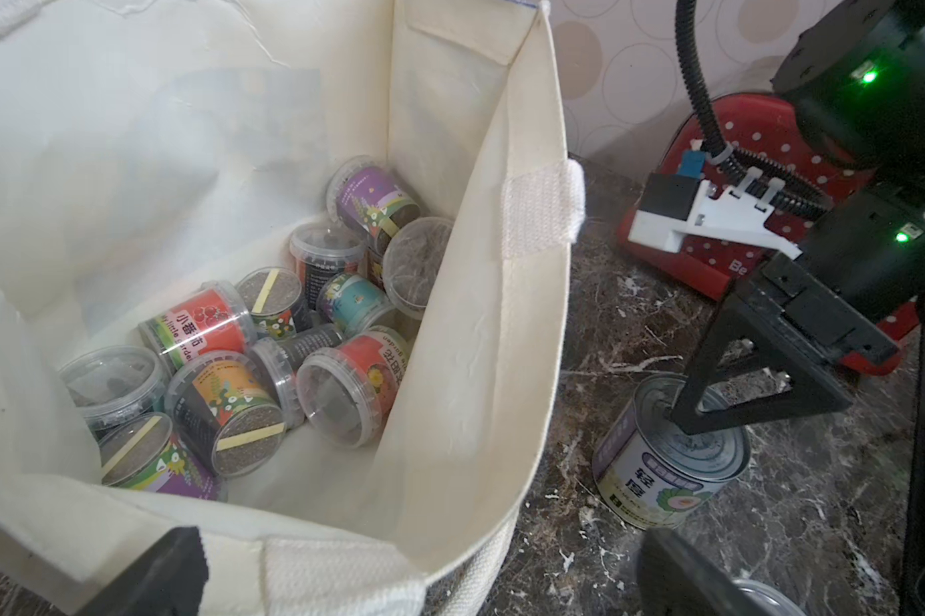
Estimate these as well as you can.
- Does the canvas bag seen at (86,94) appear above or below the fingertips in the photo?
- The canvas bag seen at (86,94) appears above the fingertips in the photo.
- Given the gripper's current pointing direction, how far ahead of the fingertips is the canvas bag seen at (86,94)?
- 198 mm from the fingertips.
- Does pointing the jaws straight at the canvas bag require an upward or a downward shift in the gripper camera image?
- Up, in its own frame.
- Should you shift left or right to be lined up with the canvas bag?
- Left, as far as I can tell.
